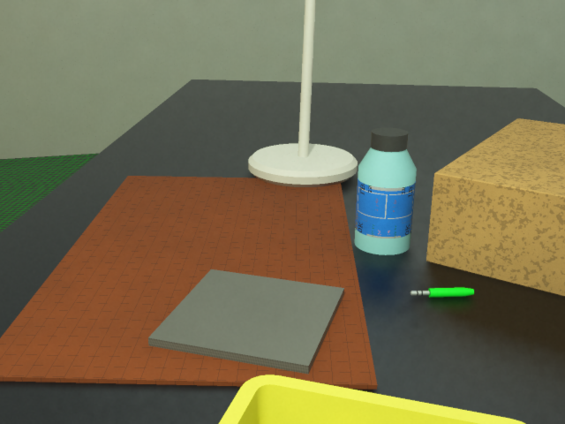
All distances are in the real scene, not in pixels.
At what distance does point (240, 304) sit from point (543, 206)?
9.04 inches

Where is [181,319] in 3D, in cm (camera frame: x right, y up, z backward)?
(-6.7, -7.1, -44.4)

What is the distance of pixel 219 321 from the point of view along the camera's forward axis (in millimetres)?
441

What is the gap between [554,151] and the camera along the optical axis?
23.13 inches

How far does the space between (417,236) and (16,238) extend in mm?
355

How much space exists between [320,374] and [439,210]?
0.644 feet

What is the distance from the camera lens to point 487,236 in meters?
0.517

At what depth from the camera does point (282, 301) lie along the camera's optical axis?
0.468 m

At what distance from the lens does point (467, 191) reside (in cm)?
51.5

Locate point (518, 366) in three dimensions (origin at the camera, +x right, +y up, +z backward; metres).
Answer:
(0.145, -0.095, -0.412)

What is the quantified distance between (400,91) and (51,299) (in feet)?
3.009

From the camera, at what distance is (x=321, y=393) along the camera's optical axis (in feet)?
1.032

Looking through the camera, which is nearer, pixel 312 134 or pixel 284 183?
pixel 284 183

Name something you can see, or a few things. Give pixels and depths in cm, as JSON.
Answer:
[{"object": "plug", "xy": [444, 292], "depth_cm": 49.1}, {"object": "bottle", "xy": [385, 194], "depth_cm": 54.5}, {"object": "tile", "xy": [252, 321], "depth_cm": 44.3}]

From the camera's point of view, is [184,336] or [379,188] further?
[379,188]

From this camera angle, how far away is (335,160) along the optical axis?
0.753 meters

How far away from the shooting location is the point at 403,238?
565 mm

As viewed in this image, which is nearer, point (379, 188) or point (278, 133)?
point (379, 188)
